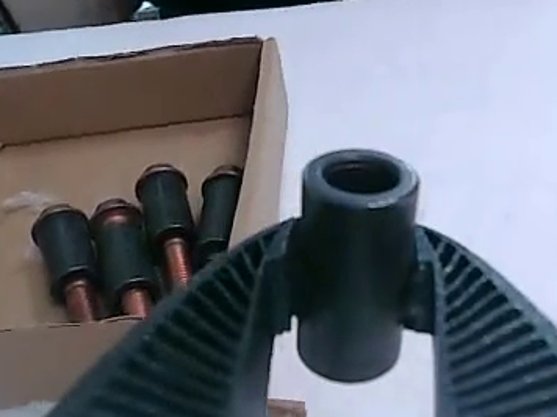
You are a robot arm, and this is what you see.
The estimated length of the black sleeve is 4.2 cm.
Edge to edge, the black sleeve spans 2.2 cm.
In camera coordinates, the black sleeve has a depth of 11.2 cm.
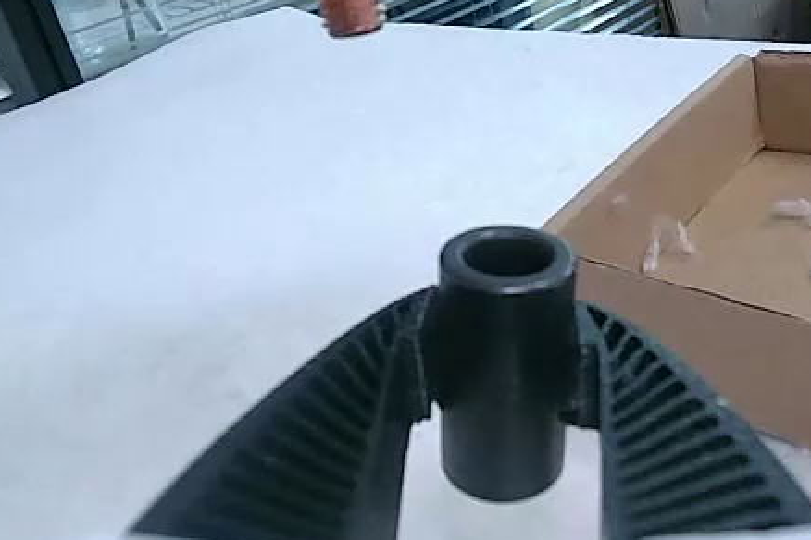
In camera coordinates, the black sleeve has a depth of 11.3 cm.
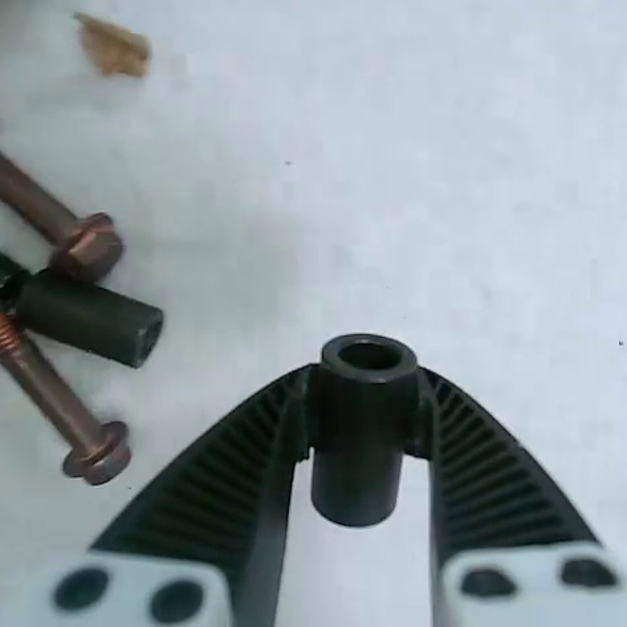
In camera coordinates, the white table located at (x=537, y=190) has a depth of 17.1 cm.
